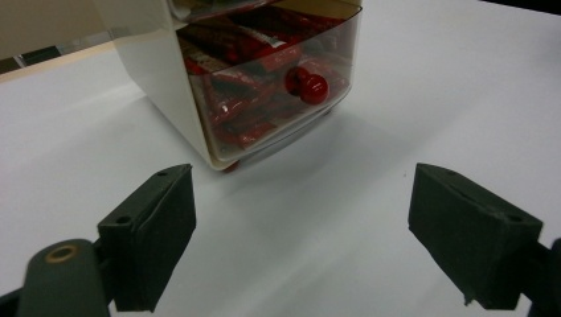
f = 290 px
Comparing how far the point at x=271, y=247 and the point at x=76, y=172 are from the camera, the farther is the point at x=76, y=172.
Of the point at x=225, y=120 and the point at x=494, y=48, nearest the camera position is the point at x=225, y=120.
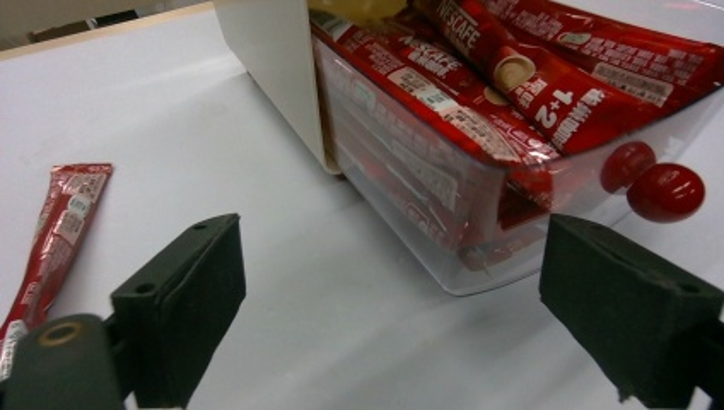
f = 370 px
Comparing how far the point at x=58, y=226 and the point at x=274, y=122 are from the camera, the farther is the point at x=274, y=122.
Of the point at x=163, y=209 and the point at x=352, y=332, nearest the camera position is the point at x=352, y=332.
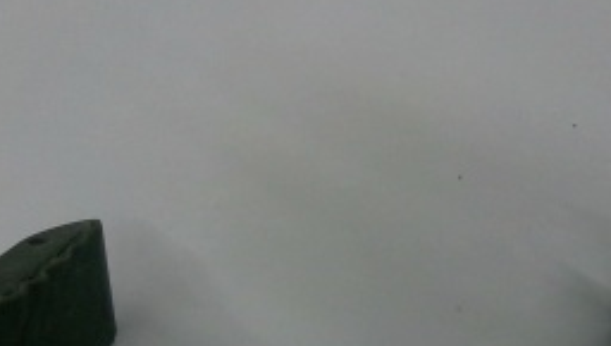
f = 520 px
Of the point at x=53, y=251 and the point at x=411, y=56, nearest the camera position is the point at x=53, y=251.
